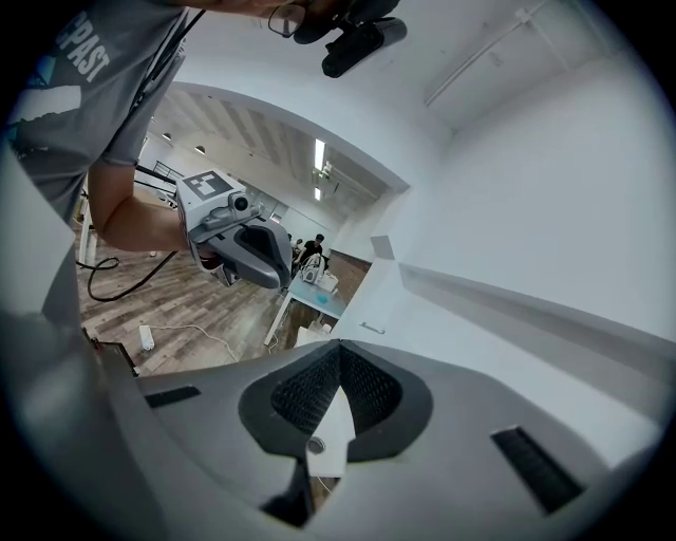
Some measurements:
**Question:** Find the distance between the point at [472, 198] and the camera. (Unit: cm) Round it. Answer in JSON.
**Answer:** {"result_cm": 70}

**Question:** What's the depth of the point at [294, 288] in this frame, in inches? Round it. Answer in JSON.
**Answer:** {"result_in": 66}

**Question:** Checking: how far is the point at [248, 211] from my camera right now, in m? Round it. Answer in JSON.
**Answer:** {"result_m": 0.19}

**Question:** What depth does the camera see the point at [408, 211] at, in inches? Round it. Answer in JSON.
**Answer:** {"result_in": 45}

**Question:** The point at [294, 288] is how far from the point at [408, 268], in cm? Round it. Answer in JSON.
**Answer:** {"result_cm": 116}

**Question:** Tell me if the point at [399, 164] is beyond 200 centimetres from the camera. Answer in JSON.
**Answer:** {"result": false}

